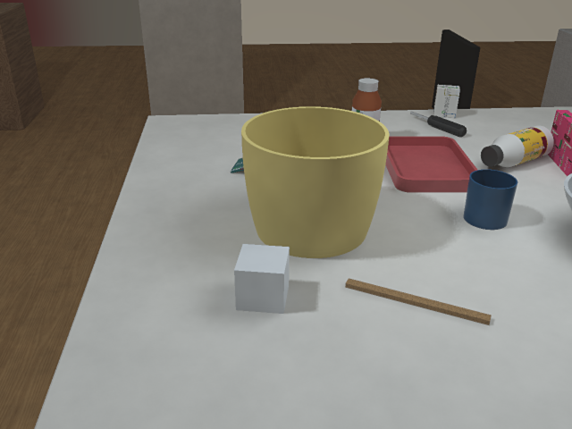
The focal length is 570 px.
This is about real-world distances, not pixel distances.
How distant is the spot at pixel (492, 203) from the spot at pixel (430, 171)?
0.17 m

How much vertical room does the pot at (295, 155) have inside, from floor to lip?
0.12 m

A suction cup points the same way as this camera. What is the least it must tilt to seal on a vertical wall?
29°

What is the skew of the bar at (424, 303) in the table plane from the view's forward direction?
66°

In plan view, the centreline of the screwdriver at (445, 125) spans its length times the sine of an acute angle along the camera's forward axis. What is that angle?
55°

